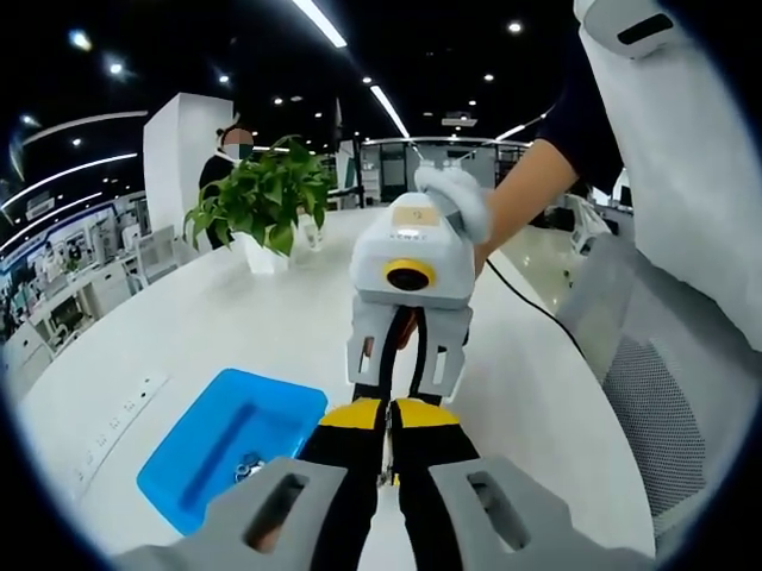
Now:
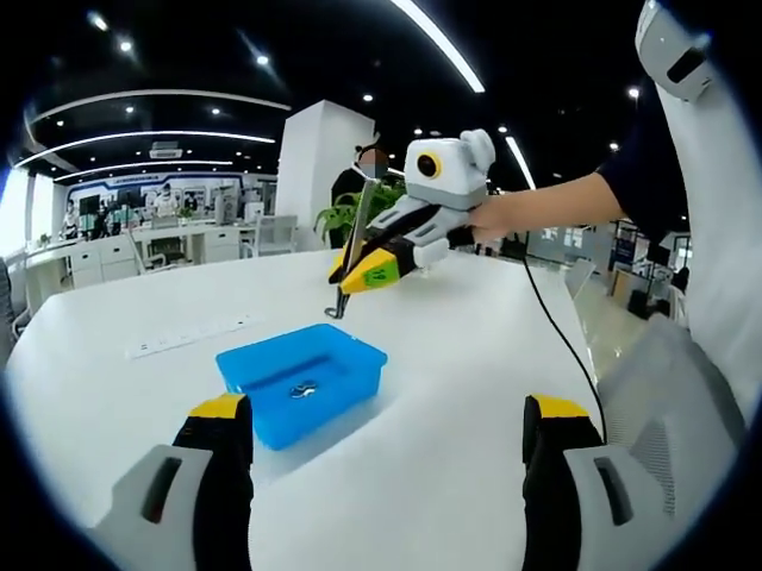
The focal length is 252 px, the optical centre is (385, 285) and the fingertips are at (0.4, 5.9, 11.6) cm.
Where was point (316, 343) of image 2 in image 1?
[230, 396]
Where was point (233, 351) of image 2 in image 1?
[151, 459]
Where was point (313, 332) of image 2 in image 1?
[221, 383]
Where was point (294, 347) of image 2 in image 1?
[211, 414]
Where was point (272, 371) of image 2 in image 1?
[201, 460]
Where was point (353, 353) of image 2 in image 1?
[278, 396]
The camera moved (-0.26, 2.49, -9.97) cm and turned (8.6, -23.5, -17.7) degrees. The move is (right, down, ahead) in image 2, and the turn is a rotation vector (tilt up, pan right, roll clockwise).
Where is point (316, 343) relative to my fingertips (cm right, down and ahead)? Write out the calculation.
Same point in image 1: (230, 396)
Lens distortion: too large to triangulate
Estimated depth ≈ 33.5 cm
Right of the camera ≈ -9.7 cm
Down from the camera ≈ 8.0 cm
Offset = (right, down, depth) - fingertips = (-9.7, 8.0, 33.5) - (0.4, 5.9, 11.6) = (-10.1, 2.1, 21.9) cm
If I closed now, would that point be between the fingertips? no
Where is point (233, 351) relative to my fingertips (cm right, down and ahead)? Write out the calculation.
Same point in image 1: (151, 459)
Lens distortion: too large to triangulate
Estimated depth ≈ 24.4 cm
Right of the camera ≈ -17.4 cm
Down from the camera ≈ 7.5 cm
Offset = (right, down, depth) - fingertips = (-17.4, 7.5, 24.4) - (0.4, 5.9, 11.6) = (-17.8, 1.6, 12.8) cm
If I closed now, would that point be between the fingertips? no
